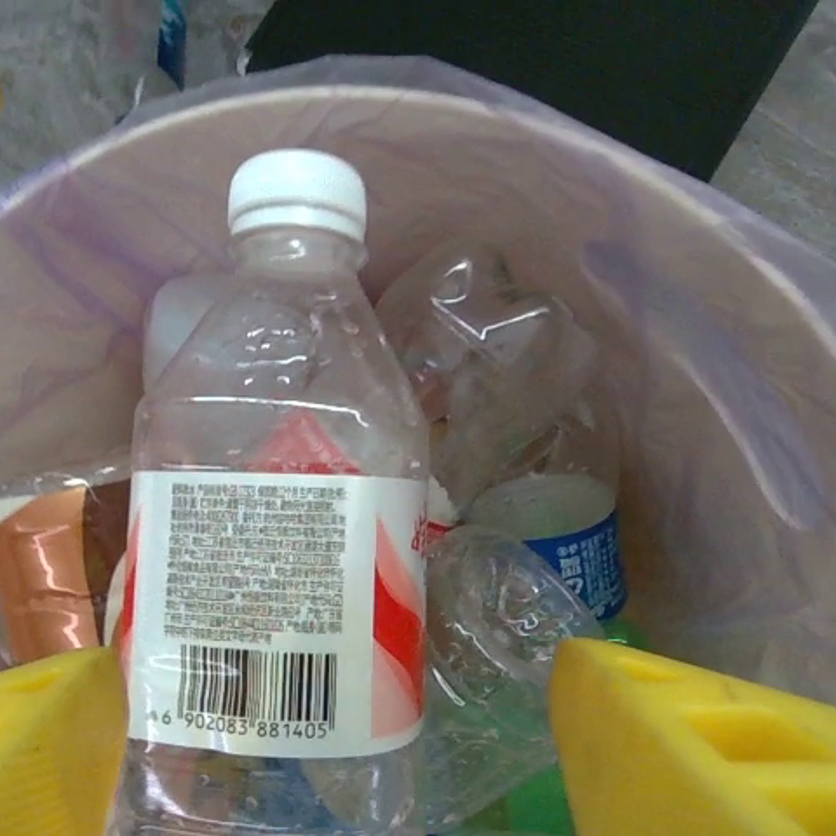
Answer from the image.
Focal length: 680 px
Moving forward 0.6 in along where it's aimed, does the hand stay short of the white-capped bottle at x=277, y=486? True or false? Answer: True.
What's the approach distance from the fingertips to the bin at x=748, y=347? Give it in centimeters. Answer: 7.3 cm.
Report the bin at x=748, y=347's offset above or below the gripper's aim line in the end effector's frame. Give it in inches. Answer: Up by 0.9 in.
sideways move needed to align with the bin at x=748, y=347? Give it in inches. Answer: Right by 3.6 in.
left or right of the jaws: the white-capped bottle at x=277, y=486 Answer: Left.
